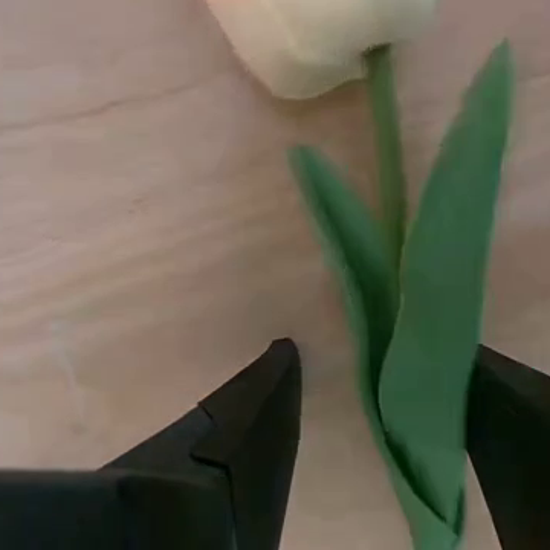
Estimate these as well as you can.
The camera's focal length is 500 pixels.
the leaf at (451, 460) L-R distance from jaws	Right 1.7 cm
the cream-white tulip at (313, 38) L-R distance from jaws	Left 1.2 cm
